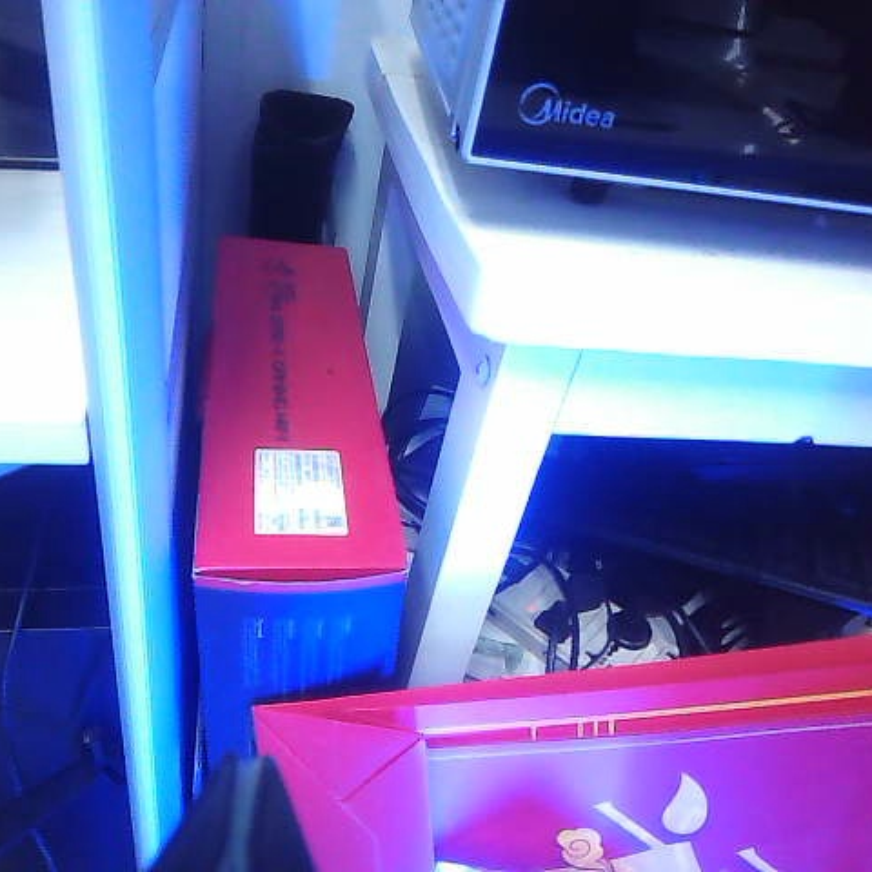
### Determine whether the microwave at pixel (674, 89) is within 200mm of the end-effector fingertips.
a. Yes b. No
b.

